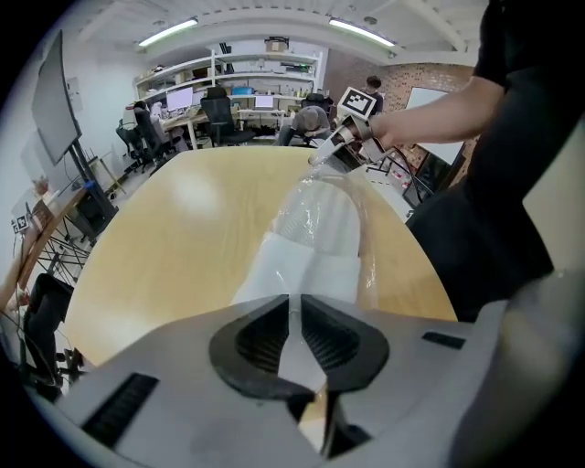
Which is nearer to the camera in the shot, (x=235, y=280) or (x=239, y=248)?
(x=235, y=280)

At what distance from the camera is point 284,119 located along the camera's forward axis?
2381 millimetres

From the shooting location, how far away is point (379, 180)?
2301 mm

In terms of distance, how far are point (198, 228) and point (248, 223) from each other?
0.242 feet

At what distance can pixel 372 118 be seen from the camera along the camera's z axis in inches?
8.47

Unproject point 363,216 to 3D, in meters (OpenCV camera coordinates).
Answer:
(0.125, -0.025, 0.234)

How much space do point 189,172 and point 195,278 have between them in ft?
0.977

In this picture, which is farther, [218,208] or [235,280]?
[218,208]

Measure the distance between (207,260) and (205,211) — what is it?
95 millimetres

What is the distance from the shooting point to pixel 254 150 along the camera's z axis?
0.407 m

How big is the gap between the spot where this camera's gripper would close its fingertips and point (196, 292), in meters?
0.113

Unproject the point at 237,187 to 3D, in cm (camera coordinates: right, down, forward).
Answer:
(-11.1, -8.2, 25.3)

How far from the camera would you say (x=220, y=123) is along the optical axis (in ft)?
4.414

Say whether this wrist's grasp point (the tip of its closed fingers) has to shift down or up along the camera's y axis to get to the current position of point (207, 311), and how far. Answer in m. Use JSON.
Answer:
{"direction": "down", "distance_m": 0.027}

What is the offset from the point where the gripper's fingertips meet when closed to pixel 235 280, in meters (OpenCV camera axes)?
(-0.071, 0.001, 0.029)

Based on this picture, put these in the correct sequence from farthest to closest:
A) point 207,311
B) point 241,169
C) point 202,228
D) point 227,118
point 227,118 > point 241,169 > point 202,228 > point 207,311

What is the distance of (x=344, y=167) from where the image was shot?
31.5 centimetres

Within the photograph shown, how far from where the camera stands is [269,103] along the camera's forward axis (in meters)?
1.959

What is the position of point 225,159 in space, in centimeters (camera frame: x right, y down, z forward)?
(-19.5, -20.1, 34.5)

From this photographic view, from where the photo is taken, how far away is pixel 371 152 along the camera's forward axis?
248mm

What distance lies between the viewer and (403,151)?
5.935 ft

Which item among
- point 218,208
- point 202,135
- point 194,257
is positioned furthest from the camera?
point 202,135

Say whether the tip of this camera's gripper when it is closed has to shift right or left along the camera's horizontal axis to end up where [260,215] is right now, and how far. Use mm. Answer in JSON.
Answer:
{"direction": "left", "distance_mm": 59}

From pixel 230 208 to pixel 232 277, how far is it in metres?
0.118

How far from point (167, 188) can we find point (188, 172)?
0.076 meters

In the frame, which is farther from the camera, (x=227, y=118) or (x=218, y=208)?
(x=227, y=118)

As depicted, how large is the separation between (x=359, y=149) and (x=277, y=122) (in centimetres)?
325.8
